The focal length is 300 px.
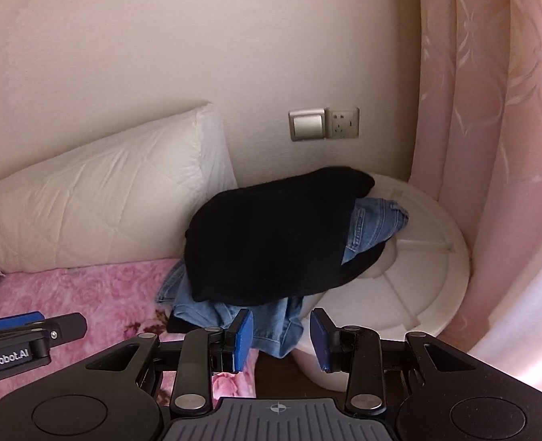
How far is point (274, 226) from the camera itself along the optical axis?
57.1 cm

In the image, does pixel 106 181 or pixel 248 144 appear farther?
pixel 248 144

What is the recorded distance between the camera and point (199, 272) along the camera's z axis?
1.777ft

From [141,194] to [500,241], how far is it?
0.750m

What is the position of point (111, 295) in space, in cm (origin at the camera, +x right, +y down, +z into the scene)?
(-40.5, 18.2, 66.2)

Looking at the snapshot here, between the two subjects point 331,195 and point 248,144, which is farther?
point 248,144

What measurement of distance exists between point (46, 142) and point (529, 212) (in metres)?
1.188

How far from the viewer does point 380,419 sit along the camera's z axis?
0.161ft

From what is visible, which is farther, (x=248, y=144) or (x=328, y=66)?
(x=248, y=144)

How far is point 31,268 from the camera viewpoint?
2.480 ft

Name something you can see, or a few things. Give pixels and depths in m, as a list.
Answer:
- pink curtain (510, 125): 0.343 m
- white quilted pillow (90, 206): 0.649 m
- pink rose-patterned blanket (90, 291): 0.674 m
- black garment (274, 234): 0.561 m
- round white tub lid (411, 279): 0.575 m

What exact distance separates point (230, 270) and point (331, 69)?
518 mm

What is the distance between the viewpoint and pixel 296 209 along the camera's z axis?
1.985 ft

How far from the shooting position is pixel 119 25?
0.546 meters

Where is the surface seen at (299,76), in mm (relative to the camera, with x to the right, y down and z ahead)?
(67, -348, 662)

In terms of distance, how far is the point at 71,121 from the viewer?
0.688 m

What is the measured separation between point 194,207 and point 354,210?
0.365 metres

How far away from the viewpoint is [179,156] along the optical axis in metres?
0.634
